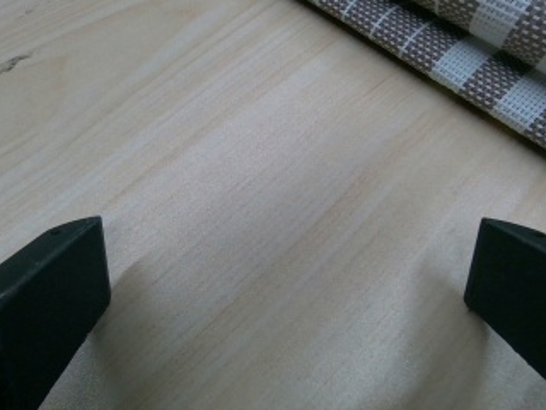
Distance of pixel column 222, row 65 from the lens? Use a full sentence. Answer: The camera is separated from pixel column 222, row 65 by 0.134 m.
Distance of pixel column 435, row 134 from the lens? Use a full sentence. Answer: The camera is separated from pixel column 435, row 134 by 0.125 m.
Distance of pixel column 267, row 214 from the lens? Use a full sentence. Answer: The camera is separated from pixel column 267, row 214 by 0.110 m.
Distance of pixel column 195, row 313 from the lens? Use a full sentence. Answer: The camera is separated from pixel column 195, row 313 by 0.096 m.
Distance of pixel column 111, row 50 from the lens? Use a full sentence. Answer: The camera is separated from pixel column 111, row 50 by 0.135 m.
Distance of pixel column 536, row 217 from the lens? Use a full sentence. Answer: The camera is separated from pixel column 536, row 217 by 0.114 m.
